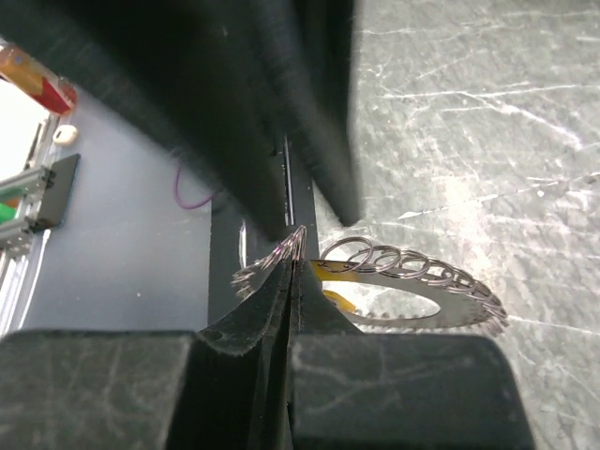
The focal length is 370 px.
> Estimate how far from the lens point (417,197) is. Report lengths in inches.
Point (417,197) has a depth from the camera of 17.4 inches.
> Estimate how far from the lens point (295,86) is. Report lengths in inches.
Point (295,86) has a depth from the camera of 3.0 inches.
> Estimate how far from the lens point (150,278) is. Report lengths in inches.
Point (150,278) has a depth from the camera of 20.8 inches.
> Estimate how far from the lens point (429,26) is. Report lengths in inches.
Point (429,26) has a depth from the camera of 21.9 inches.
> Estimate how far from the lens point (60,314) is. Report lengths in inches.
Point (60,314) has a depth from the camera of 22.2 inches.
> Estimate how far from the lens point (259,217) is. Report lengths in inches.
Point (259,217) has a depth from the camera of 4.1 inches.
